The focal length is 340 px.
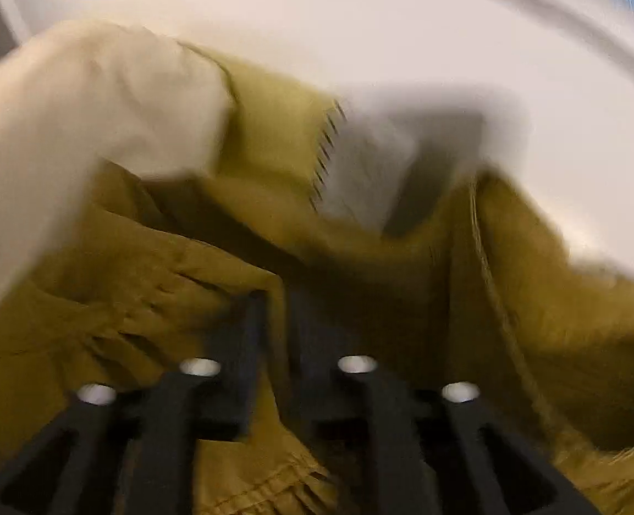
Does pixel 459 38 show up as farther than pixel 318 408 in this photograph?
Yes

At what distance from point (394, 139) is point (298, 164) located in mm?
79

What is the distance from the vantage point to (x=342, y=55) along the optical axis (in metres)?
0.19

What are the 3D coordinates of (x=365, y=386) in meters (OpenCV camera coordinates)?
(0.012, 0.031, 0.077)

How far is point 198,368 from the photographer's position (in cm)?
7.9

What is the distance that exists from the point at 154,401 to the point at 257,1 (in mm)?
236

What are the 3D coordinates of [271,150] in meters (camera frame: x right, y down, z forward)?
(-0.036, -0.085, 0.263)

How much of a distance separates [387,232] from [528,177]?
0.357ft

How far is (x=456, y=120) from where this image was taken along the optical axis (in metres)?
0.18

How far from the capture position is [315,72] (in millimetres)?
211

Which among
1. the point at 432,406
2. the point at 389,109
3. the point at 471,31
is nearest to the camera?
the point at 432,406

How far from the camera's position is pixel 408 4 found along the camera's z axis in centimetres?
14.3

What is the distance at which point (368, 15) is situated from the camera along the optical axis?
0.16 m

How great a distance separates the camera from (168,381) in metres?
0.07

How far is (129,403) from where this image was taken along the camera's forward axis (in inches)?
2.67

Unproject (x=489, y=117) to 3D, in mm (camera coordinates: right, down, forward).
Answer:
(104, -78, 171)

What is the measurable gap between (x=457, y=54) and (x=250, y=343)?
17.5 centimetres

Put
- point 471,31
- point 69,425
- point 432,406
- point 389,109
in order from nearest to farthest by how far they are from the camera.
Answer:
point 69,425, point 432,406, point 471,31, point 389,109

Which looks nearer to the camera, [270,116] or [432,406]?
[432,406]

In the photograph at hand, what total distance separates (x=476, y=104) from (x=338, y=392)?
0.17 m

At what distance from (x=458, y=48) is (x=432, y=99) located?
0.04 m

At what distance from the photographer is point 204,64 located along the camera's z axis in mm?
237

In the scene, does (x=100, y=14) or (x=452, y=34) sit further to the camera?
(x=100, y=14)
